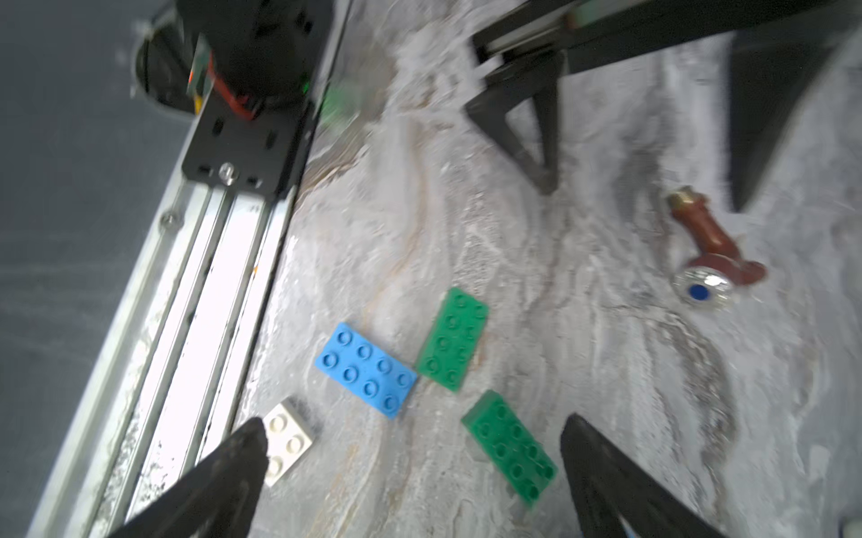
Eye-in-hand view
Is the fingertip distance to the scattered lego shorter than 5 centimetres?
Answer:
No
